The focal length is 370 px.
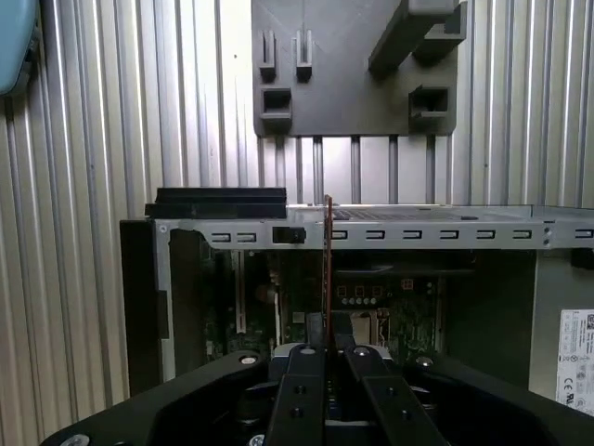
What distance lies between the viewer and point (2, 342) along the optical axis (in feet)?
1.314

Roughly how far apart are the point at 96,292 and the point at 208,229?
0.253 m

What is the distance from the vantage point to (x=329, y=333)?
5.87 inches

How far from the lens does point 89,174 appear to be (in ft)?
1.260

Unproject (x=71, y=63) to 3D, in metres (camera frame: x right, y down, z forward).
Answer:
(-0.231, -0.166, 0.369)

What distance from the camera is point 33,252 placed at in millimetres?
389

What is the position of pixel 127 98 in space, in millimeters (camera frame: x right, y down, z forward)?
(-174, -132, 373)

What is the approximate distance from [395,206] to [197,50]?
0.846ft

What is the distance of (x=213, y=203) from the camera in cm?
23.8

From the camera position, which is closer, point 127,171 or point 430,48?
point 430,48

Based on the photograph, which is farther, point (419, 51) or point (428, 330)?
point (428, 330)

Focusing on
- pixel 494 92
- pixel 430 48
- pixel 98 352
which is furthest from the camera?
pixel 98 352

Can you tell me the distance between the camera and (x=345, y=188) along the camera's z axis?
384mm

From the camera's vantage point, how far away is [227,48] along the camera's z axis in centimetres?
37.0

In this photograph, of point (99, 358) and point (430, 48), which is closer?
point (430, 48)

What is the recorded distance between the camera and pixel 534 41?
37.0 cm

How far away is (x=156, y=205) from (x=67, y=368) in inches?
11.57

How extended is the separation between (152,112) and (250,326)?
241 mm

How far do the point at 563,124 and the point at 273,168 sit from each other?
0.306 meters

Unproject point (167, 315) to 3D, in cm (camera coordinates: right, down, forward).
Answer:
(-8.2, 5.5, 22.9)

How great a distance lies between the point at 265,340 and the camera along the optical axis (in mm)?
382

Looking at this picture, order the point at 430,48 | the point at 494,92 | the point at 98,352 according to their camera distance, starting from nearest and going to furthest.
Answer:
the point at 430,48, the point at 494,92, the point at 98,352

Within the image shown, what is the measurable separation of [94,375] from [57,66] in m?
0.331
